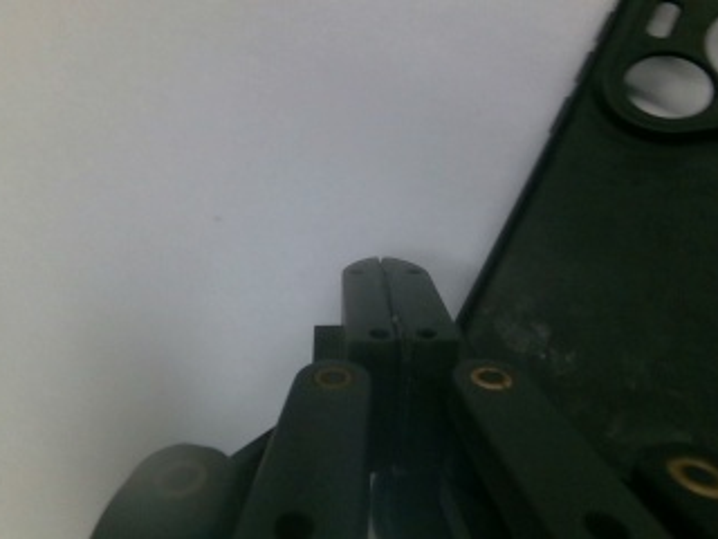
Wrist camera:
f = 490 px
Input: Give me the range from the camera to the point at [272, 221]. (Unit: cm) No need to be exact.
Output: 13 centimetres
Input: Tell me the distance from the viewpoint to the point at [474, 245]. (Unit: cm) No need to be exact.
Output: 13 centimetres
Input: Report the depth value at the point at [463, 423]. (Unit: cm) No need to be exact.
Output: 6 centimetres
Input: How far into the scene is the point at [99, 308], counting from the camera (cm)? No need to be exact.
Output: 14 centimetres
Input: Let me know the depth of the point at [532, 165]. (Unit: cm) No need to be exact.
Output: 13 centimetres
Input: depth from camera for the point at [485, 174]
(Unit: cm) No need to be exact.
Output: 13 centimetres
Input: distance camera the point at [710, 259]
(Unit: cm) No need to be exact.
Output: 10 centimetres
